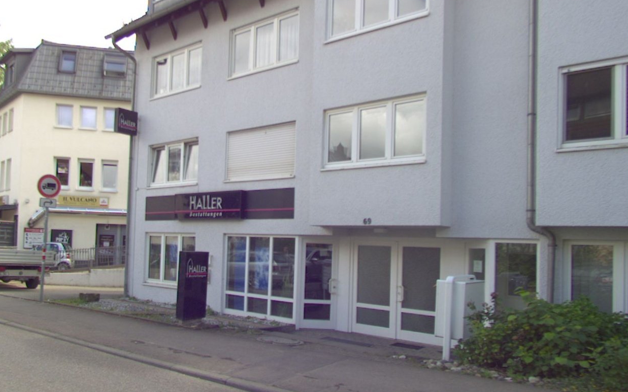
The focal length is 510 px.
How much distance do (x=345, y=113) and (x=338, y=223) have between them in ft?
8.51

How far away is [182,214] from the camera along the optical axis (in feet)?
44.7

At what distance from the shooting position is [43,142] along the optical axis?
25.3 m

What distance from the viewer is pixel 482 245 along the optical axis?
9.64 meters

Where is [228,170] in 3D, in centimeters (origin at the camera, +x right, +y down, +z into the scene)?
(-221, -65, 1287)

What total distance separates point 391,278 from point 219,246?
4389 mm

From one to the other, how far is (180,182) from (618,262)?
1007cm

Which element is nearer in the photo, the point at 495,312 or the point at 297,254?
the point at 495,312

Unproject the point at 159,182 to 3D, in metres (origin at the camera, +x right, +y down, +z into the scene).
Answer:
(-4.54, -0.38, 14.44)

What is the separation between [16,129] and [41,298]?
16522 millimetres

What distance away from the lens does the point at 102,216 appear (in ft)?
85.2

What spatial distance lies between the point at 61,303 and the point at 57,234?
14296mm

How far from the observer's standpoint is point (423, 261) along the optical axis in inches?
419

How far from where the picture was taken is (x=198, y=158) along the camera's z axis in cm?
1343

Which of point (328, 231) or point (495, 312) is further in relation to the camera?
point (328, 231)

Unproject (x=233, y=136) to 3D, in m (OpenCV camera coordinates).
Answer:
(-2.06, -1.49, 12.88)

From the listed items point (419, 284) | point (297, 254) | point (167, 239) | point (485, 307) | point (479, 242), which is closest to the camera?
point (485, 307)

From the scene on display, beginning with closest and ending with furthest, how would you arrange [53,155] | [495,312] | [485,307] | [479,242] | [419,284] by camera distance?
1. [495,312]
2. [485,307]
3. [479,242]
4. [419,284]
5. [53,155]

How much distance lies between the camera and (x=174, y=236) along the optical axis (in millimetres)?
13891

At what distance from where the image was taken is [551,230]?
28.0ft

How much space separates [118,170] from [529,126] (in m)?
22.5

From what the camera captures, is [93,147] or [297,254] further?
[93,147]

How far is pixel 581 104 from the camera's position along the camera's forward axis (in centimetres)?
830
